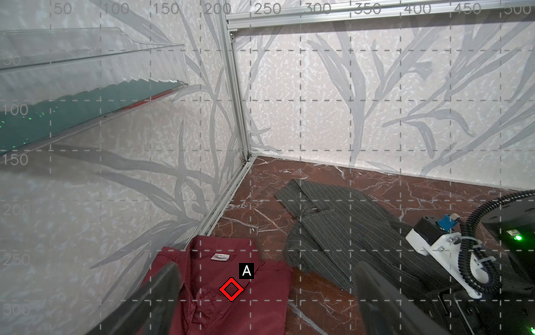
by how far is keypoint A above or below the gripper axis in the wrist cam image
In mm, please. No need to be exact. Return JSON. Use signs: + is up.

{"up_mm": -235}

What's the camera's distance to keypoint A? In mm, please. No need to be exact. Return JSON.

{"answer_mm": 325}

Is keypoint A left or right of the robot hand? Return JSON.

{"answer": "left"}

